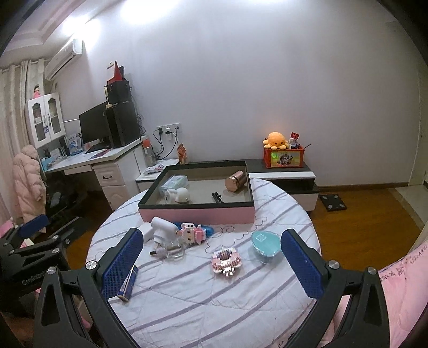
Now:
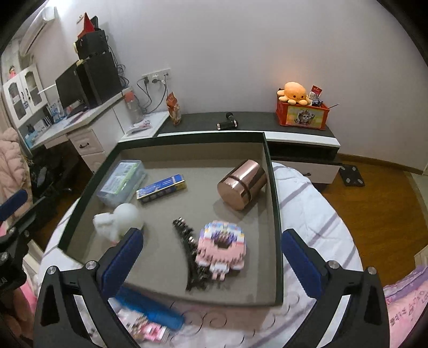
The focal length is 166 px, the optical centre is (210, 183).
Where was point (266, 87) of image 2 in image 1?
[254, 139]
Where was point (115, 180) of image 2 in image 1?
[171, 182]
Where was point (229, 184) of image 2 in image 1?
[230, 178]
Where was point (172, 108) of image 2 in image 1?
[182, 156]
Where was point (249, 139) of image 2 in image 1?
[238, 164]
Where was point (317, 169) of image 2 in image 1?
[299, 199]
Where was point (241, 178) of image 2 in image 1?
[235, 176]
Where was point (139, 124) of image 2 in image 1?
[154, 167]
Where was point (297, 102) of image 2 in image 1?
[278, 147]
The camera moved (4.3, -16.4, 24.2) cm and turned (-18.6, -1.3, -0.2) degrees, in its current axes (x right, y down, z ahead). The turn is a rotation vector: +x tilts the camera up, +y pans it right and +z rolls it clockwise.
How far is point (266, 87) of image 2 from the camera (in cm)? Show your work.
Same point in image 1: (254, 139)
Lens distortion: too large to triangulate
Estimated depth ≈ 95.3 cm
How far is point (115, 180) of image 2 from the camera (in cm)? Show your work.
Same point in image 1: (171, 182)
Lens distortion: too large to triangulate
Estimated depth ≈ 24.9 cm
